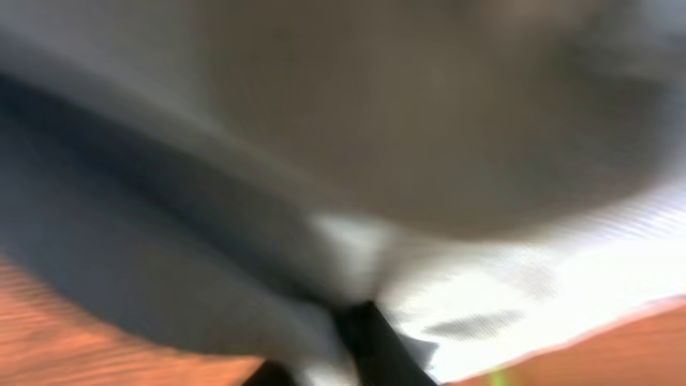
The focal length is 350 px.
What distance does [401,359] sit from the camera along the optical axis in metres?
0.06

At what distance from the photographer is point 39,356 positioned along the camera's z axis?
0.12 meters

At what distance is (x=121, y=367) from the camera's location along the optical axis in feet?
0.40

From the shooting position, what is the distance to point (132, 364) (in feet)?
0.40

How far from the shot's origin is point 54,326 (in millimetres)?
105

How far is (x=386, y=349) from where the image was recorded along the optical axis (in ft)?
0.21
